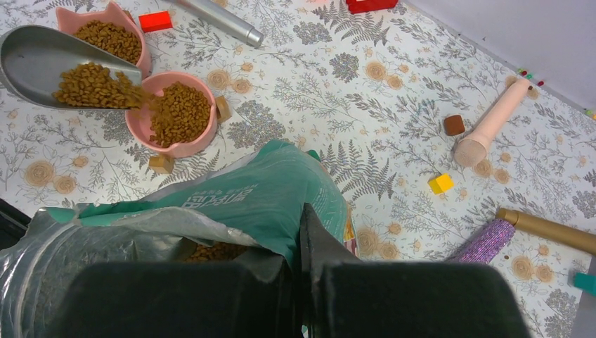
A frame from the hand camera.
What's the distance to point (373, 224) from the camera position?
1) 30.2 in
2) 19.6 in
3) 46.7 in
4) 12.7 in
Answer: 2
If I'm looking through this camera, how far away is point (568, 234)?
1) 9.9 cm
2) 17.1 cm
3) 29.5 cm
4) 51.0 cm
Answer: 4
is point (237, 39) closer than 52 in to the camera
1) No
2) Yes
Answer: 2
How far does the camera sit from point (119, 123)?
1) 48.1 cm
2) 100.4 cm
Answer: 1
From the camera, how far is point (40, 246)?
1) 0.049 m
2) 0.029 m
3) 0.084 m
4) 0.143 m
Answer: 4
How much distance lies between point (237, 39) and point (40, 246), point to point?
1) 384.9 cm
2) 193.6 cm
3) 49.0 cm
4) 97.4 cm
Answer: 3
